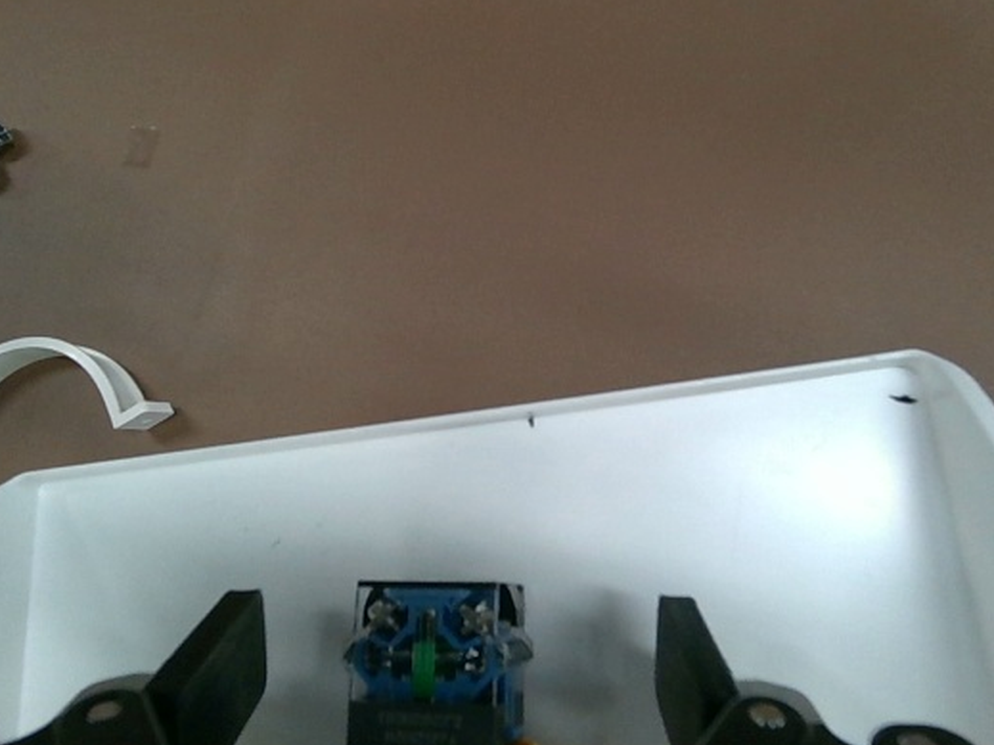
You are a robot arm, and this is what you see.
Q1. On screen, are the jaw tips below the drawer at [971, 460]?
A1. Yes.

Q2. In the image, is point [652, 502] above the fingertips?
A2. Yes.

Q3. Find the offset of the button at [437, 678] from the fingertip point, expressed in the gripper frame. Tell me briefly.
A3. Travel 0.6 cm left, 1.0 cm down and 0.7 cm back.

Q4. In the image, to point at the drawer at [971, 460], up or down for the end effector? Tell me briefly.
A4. Up, in the image.

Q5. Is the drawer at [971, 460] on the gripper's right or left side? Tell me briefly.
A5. Right for the drawer at [971, 460].

